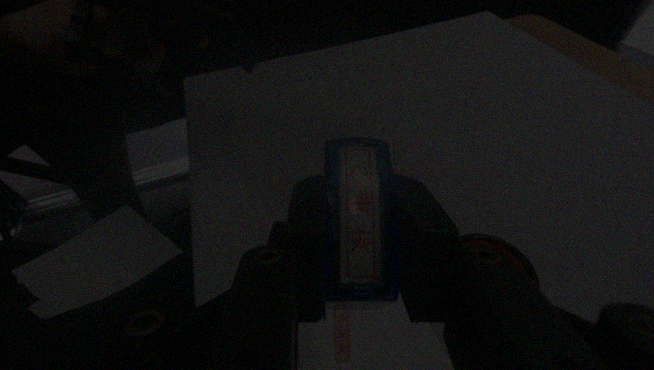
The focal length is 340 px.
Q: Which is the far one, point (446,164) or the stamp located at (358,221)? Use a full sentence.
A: Of the two, point (446,164) and the stamp located at (358,221), the farther is point (446,164).
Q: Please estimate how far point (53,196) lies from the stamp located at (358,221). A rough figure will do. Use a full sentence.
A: The segment joining point (53,196) and the stamp located at (358,221) has a length of 172 cm.
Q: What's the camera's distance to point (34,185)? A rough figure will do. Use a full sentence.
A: The camera sees point (34,185) at a depth of 142 cm.
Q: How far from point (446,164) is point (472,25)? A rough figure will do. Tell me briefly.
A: Straight-line distance, point (472,25) to point (446,164): 31 cm.
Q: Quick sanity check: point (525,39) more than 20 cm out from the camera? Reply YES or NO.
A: YES
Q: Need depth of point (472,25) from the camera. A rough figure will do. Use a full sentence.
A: Measured from the camera, point (472,25) is 52 cm away.
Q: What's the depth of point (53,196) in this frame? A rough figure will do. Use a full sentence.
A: In this image, the depth of point (53,196) is roughly 138 cm.
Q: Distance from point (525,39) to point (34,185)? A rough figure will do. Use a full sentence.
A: Point (34,185) and point (525,39) sit about 182 cm from each other.
